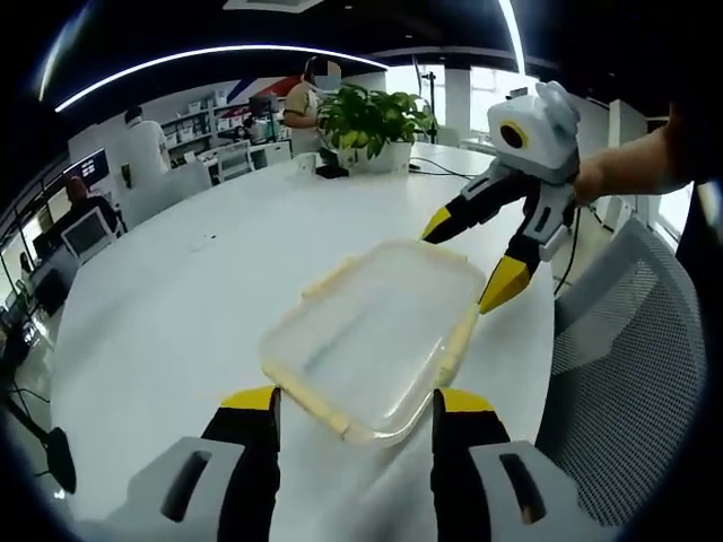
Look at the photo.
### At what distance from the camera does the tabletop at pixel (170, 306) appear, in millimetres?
269 millimeters.

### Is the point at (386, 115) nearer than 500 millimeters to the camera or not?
No.

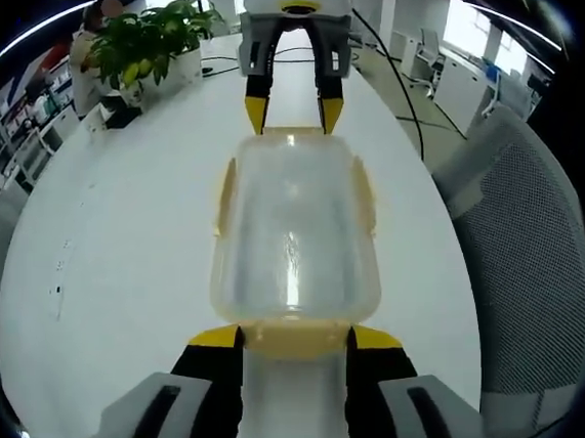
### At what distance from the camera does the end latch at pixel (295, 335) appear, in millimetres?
102 millimeters.

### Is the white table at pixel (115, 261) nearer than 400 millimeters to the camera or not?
Yes.

